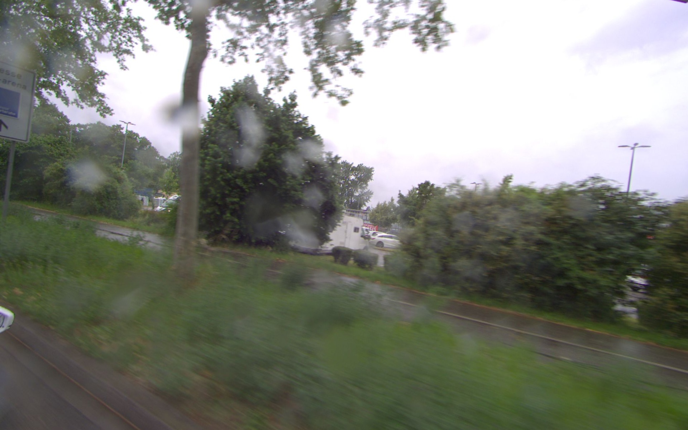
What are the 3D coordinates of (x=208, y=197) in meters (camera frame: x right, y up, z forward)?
(-5.35, 1.00, 13.84)

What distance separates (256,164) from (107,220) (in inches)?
445

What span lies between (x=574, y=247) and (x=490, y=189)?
252cm

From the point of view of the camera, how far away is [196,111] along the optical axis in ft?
17.7

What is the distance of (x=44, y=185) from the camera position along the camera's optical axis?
87.4ft

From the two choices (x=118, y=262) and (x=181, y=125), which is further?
(x=118, y=262)

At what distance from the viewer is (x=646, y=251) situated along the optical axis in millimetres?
9325

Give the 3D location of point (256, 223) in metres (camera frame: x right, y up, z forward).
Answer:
(-3.63, 0.03, 14.44)

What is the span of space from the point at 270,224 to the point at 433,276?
7596 mm

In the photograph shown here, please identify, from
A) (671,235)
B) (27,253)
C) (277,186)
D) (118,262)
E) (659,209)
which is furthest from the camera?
(277,186)

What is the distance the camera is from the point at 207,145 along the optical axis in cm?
1378

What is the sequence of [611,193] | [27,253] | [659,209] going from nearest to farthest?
1. [27,253]
2. [659,209]
3. [611,193]

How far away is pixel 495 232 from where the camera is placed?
870cm

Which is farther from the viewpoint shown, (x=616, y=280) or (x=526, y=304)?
(x=526, y=304)

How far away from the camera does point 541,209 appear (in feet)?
29.6

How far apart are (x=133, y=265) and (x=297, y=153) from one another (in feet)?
28.2

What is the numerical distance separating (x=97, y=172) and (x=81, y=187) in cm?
216

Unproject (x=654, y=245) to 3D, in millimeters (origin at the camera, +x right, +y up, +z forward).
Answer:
(6969, -467, 7972)

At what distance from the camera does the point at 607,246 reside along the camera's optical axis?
8.53m

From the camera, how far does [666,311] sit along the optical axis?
25.4 ft

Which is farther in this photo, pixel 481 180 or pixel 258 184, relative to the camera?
pixel 258 184

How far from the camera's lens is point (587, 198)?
8976 mm

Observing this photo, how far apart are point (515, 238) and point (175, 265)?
7418 millimetres
